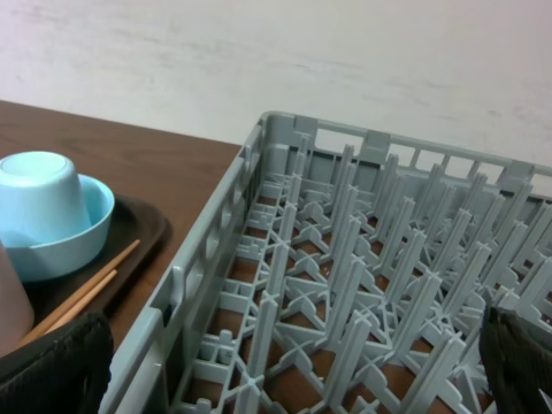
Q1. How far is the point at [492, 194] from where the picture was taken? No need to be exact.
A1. It's roughly 0.43 m from the lens.

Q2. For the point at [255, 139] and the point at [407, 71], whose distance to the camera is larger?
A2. Probably the point at [407, 71].

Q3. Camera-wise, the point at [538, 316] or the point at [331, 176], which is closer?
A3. The point at [538, 316] is nearer the lens.

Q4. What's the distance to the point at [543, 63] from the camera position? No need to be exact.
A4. Close to 0.51 m.

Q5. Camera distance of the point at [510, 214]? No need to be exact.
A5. It's roughly 0.43 m from the lens.

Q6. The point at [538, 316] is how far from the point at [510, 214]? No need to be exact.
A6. I'd say 0.14 m.

